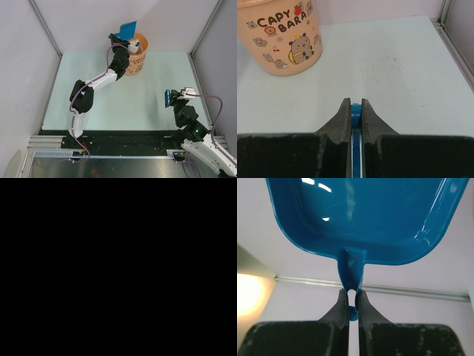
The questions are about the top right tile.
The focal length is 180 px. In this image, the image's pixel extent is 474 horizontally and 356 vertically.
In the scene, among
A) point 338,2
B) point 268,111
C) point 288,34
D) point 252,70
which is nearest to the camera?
point 288,34

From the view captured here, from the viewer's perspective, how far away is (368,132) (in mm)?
79

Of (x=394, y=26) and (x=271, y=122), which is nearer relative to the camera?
(x=271, y=122)

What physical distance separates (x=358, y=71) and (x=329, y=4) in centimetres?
28.9

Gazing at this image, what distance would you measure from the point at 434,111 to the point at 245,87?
1.705 feet

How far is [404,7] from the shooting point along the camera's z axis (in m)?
0.631

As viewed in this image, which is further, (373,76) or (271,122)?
(373,76)

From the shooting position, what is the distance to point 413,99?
430 millimetres

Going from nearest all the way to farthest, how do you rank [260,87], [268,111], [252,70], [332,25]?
[268,111]
[260,87]
[252,70]
[332,25]

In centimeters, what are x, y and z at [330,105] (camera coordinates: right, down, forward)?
(-6.3, 4.1, 44.3)

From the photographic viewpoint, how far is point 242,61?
58.5 centimetres

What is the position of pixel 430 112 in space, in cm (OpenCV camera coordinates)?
(17.5, 5.6, 40.5)

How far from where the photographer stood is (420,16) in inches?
25.73

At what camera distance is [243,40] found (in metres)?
0.420

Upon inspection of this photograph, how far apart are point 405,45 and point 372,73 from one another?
16.2 cm

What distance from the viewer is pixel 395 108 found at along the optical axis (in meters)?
0.419

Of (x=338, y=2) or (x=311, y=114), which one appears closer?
(x=311, y=114)

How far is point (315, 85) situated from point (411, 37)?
352 mm

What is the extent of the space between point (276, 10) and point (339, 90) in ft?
0.772

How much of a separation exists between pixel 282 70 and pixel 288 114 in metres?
0.132

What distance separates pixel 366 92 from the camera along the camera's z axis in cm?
45.7

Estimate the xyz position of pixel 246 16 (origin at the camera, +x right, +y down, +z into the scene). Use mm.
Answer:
(-222, -148, 353)

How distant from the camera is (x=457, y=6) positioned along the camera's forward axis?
0.575 metres
